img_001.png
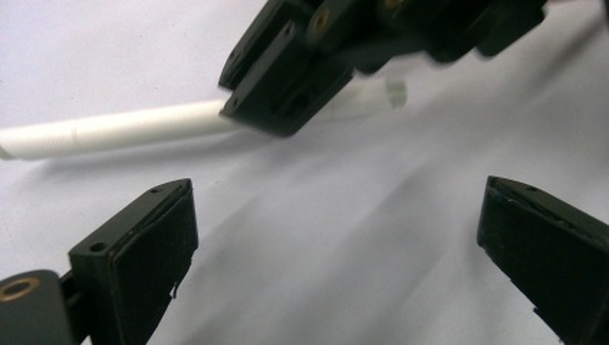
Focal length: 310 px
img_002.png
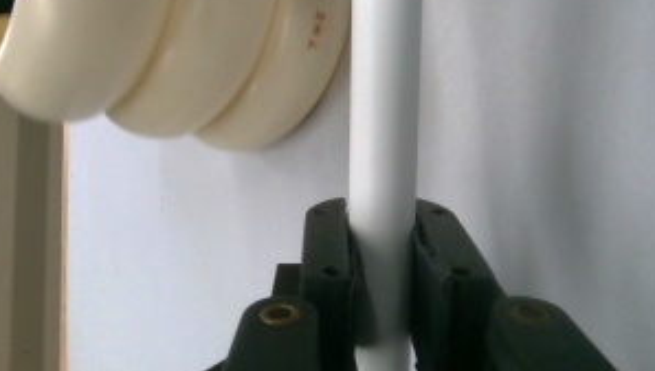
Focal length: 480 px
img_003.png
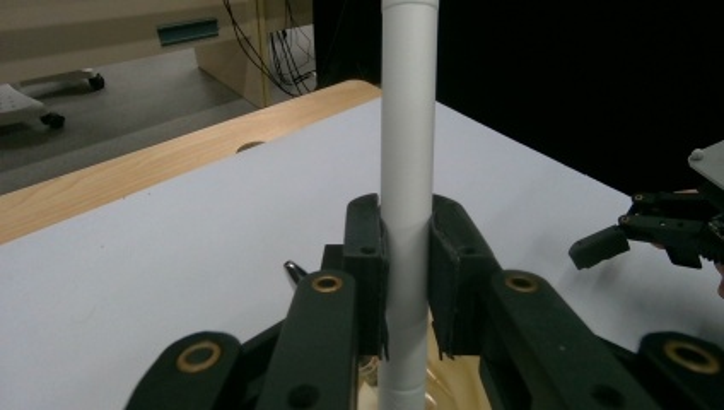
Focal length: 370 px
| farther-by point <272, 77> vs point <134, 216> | 49.2 in |
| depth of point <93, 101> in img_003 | 60.4 in |
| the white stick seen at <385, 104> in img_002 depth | 3.2 in |
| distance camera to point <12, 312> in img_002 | 50.1 in |
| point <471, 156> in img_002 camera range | 5.4 in |
